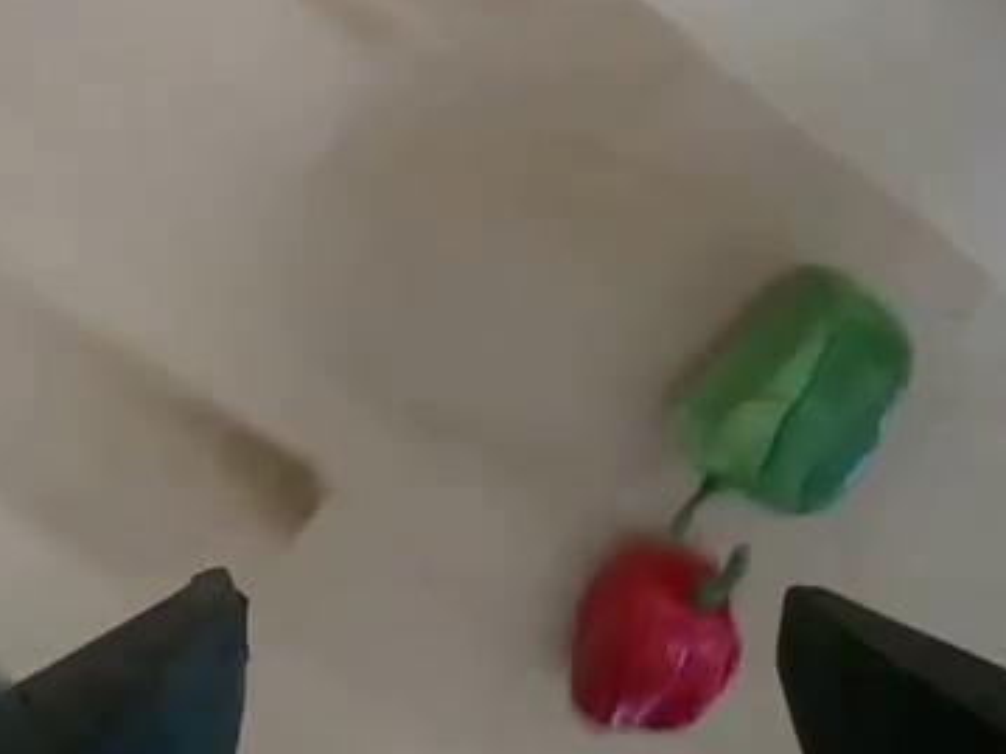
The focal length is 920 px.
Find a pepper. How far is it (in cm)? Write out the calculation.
Pixel: (657, 637)
Endpoints: (581, 604), (735, 615)
Size in the image = sqrt((735 - 581)^2 + (615 - 604)^2) = 154 px
Physical size: about 2.8 cm
Depth = focal length * physical size / size in the image = 920 * 2.8 / 154 = 16.7 cm
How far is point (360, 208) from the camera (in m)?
0.145
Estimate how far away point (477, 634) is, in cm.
18.1
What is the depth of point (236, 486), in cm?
17.3
